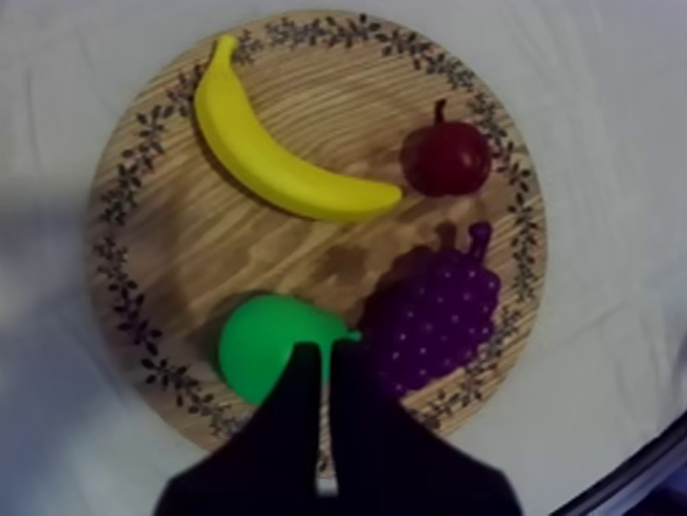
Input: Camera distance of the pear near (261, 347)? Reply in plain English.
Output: That's 296 mm.
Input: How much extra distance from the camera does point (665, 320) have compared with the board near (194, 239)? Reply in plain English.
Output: About 117 mm further away.
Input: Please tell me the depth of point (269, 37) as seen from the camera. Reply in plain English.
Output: 339 mm from the camera.
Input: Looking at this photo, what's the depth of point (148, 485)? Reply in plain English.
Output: That's 330 mm.
